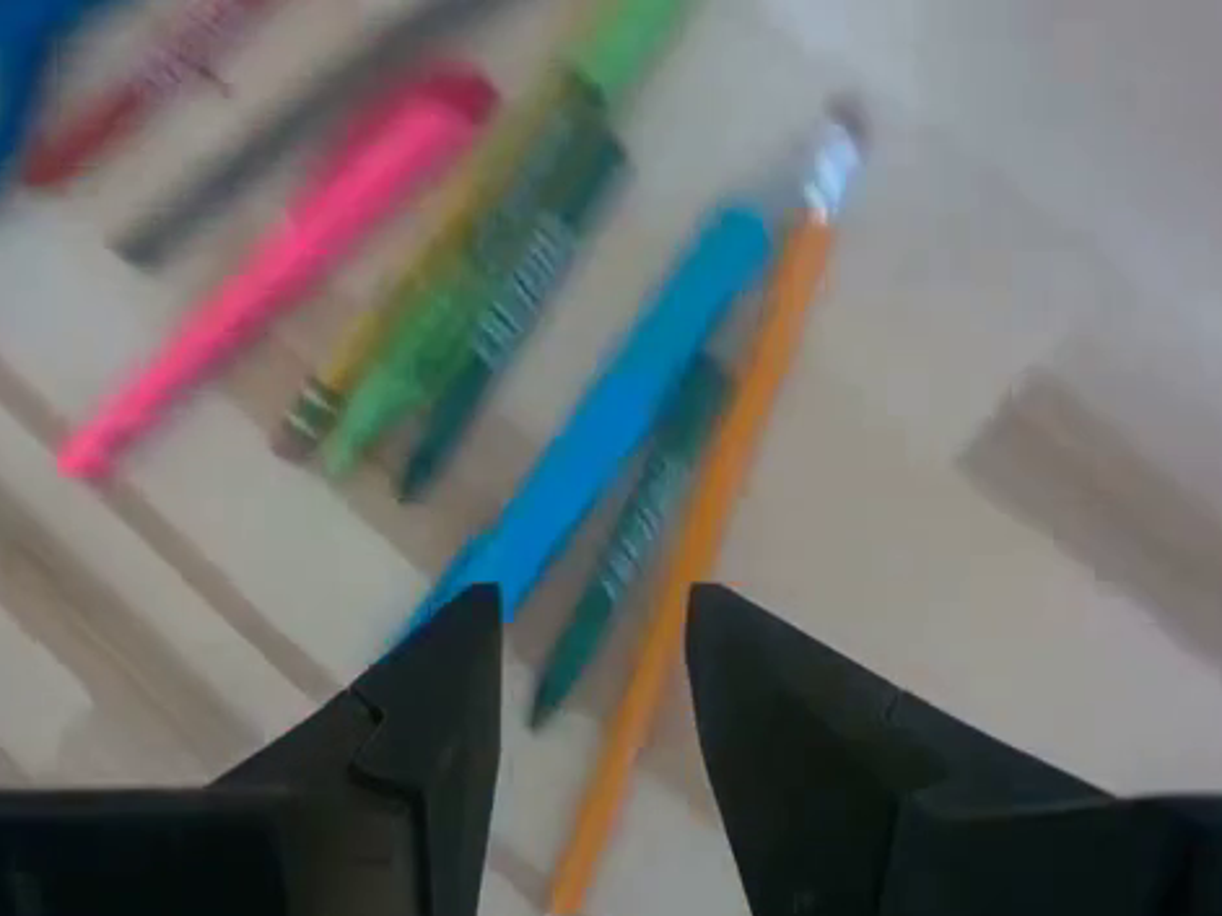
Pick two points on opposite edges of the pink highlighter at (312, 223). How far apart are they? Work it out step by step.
True size ≈ 13.4 cm
Edge pixels: (60, 452), (480, 73)
Apparent size = sqrt((480 - 60)^2 + (452 - 73)^2) = 566 px
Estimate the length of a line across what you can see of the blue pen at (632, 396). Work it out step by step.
True size ≈ 1.4 cm
Edge pixels: (600, 372), (657, 414)
Apparent size = sqrt((657 - 600)^2 + (414 - 372)^2) = 71 px
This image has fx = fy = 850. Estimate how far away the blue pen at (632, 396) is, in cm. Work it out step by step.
Distance = focal length * true size / apparent size = 850 * 1.4 / 71 = 16.8 cm
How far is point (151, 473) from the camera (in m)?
0.21
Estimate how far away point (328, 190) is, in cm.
18.1
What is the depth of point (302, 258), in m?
0.18
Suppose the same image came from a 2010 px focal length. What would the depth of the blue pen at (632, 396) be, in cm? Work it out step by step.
Distance = focal length * true size / apparent size = 2010 * 1.4 / 71 = 39.6 cm
